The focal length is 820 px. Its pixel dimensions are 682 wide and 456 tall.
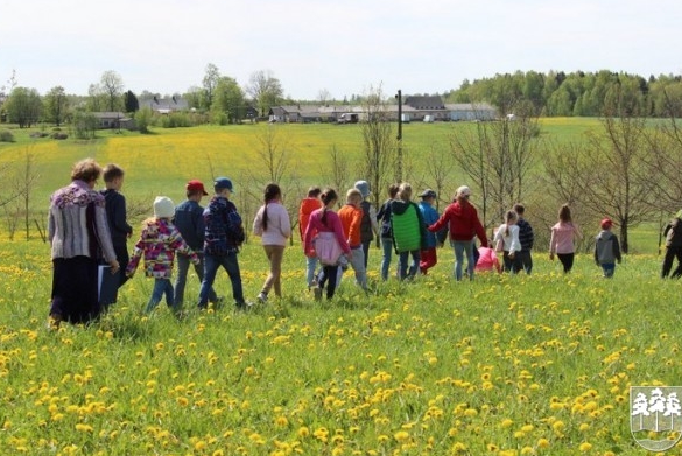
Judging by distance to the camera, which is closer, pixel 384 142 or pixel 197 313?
pixel 197 313

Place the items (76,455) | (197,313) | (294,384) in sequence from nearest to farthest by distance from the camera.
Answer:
(76,455), (294,384), (197,313)

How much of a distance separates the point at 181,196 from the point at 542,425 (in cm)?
6367

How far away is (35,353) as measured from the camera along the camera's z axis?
7812 mm

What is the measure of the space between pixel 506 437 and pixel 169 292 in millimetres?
7099

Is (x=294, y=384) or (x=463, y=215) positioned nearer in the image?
(x=294, y=384)

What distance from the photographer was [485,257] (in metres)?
17.6

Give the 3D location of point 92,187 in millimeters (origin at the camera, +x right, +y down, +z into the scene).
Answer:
(-2872, -472, 9597)

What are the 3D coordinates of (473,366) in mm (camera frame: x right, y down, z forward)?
(1198, 1251, 7380)

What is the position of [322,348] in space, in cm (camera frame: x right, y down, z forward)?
(-19, 121, 828)

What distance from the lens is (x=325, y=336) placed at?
892 cm

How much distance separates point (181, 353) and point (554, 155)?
50.0m

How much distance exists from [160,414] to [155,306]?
5355 mm

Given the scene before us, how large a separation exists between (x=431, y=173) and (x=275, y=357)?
48.8 metres

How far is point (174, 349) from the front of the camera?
822 centimetres

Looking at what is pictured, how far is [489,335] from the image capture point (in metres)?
9.02

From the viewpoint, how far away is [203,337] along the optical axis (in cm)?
890

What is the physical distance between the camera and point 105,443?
5679mm

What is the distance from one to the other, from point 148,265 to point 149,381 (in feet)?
15.2

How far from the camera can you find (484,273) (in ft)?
49.8

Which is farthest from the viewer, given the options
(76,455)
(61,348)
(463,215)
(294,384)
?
(463,215)

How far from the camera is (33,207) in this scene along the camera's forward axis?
67501 millimetres

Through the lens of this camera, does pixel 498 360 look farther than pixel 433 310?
No
